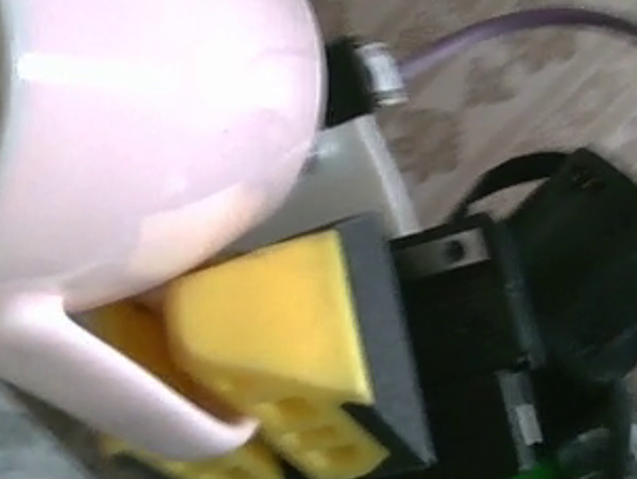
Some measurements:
Question: Is the spot at x=104, y=119 less than 5 centimetres from the camera?
A: No
B: Yes
Answer: A

Question: Determine whether the spot at x=207, y=397 is located at a distance greater than 8 centimetres from the camera.
A: Yes
B: No
Answer: A

Question: How far does the spot at x=334, y=77 lie from the point of view of this shot?
A: 23.2 centimetres
B: 33.2 centimetres
Answer: A

Question: distance from camera to the spot at x=534, y=201?
A: 27.6 centimetres
B: 58.1 centimetres
Answer: A

Question: What is the distance between the camera and the spot at x=309, y=66?
A: 32.6 centimetres
B: 156.6 centimetres
C: 14.8 centimetres
D: 71.4 centimetres
Answer: C

Question: Depth estimate for the spot at x=612, y=355, please.
A: 75.1 centimetres
B: 28.3 centimetres
C: 17.4 centimetres
D: 46.1 centimetres
Answer: B

Question: Give me the depth of the spot at x=247, y=146.
A: 12.7 centimetres
B: 22.9 centimetres
Answer: A

Question: Distance from the spot at x=612, y=355 to the spot at x=104, y=119?
A: 14.6 centimetres
B: 5.8 centimetres
C: 9.2 centimetres
D: 23.2 centimetres
Answer: D

